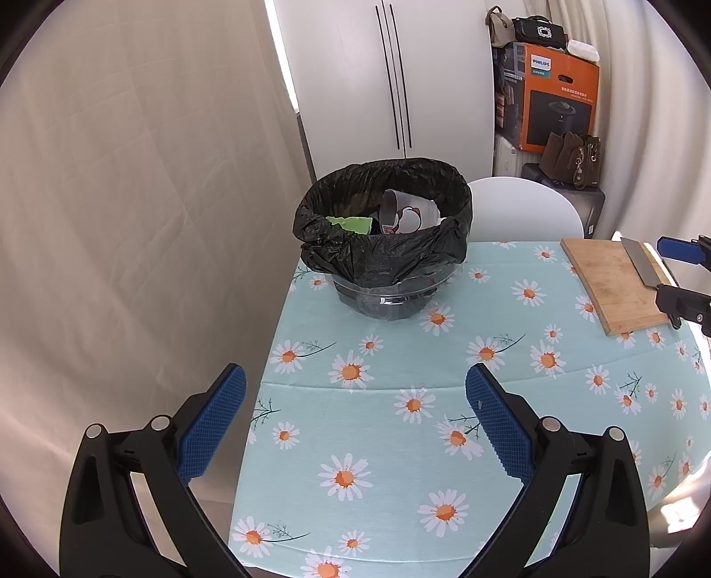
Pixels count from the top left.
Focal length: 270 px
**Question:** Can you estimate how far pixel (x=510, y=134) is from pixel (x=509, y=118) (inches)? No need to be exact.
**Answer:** 3

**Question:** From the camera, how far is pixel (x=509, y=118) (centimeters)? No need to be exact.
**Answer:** 96

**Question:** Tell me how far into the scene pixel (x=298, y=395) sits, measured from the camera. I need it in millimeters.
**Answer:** 369

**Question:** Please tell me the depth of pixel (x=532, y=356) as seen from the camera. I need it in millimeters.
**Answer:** 340

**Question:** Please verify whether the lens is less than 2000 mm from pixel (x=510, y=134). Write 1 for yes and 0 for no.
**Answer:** 1

